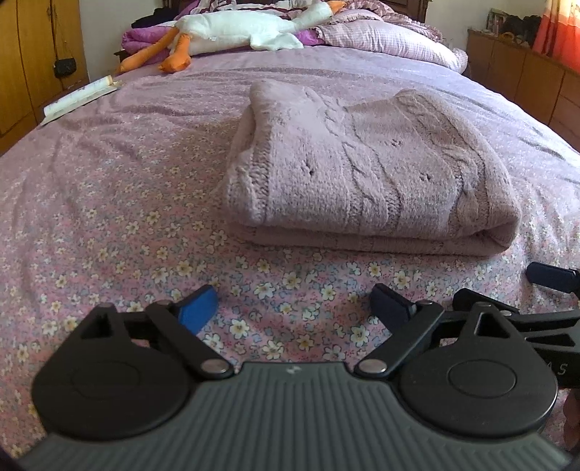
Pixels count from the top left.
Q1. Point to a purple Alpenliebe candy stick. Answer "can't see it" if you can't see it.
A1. can't see it

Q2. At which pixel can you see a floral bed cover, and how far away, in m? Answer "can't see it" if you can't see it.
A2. (108,217), 0.182 m

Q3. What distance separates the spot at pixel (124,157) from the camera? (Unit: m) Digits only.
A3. 0.253

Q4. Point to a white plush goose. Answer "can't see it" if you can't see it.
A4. (235,29)

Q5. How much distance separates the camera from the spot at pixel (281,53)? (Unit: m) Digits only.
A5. 0.835

